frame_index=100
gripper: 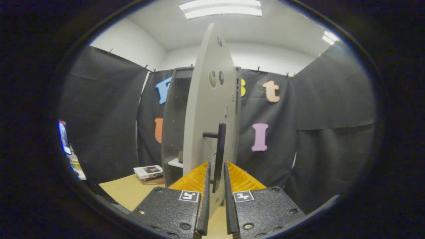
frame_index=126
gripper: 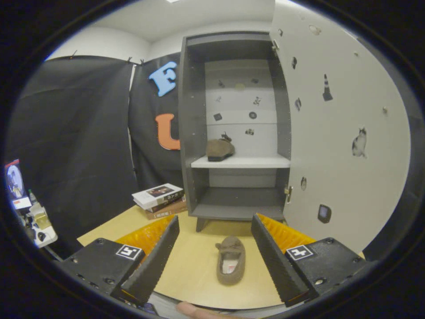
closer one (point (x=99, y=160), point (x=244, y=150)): Point (x=244, y=150)
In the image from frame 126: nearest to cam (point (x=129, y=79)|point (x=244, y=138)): Point (x=244, y=138)
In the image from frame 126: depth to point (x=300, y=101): 28.2cm
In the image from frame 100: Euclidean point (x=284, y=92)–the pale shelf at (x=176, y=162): 126.0cm
